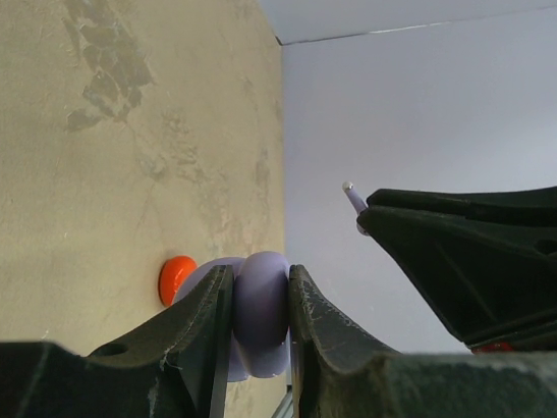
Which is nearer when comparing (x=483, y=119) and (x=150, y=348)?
(x=150, y=348)

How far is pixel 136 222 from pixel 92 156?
6.9cm

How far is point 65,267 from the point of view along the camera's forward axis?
0.24m

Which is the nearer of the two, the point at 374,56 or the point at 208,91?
the point at 208,91

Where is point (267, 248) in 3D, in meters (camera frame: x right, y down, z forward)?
(-0.019, 0.067, 0.678)

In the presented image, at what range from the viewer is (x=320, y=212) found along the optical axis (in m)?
0.81

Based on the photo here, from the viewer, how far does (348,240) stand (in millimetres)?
796

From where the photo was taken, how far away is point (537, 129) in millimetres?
732

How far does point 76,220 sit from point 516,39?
33.38 inches

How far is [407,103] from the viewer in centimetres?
79.5

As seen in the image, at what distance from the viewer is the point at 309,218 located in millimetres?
819

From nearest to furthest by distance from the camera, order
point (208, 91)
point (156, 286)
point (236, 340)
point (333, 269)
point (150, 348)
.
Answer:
point (150, 348)
point (236, 340)
point (156, 286)
point (208, 91)
point (333, 269)

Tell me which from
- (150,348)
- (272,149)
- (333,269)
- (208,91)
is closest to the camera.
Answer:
(150,348)

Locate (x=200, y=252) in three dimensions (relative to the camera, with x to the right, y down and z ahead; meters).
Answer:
(-0.085, 0.047, 0.428)

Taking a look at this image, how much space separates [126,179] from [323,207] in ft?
1.80

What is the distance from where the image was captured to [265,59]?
71.0cm

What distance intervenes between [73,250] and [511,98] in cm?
79.9

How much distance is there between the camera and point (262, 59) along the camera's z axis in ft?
2.28

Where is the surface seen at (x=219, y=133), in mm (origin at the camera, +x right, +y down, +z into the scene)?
(-73, -94, 492)

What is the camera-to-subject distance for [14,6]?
0.21m

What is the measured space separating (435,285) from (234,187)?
1.230ft

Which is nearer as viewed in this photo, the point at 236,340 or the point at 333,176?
the point at 236,340

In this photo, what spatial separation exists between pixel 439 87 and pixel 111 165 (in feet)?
2.29
